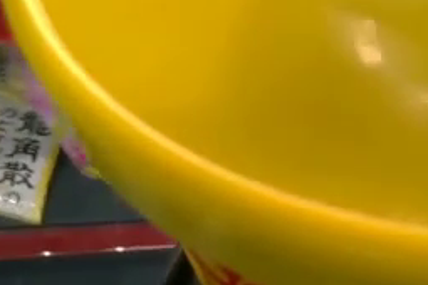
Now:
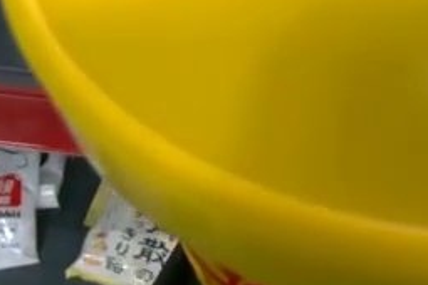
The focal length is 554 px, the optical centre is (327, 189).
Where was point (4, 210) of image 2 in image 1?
out of view
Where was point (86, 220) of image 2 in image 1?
out of view
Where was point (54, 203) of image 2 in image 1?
out of view
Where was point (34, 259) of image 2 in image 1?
out of view
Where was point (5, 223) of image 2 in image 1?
out of view
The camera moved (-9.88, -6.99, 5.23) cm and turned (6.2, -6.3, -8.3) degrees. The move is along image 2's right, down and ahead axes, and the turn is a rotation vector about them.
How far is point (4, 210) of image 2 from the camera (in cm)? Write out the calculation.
In image 1: out of view, so can't triangulate
Depth by eye ≈ 68.0 cm
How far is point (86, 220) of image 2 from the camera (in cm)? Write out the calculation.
In image 1: out of view, so can't triangulate
Depth by eye ≈ 71.2 cm
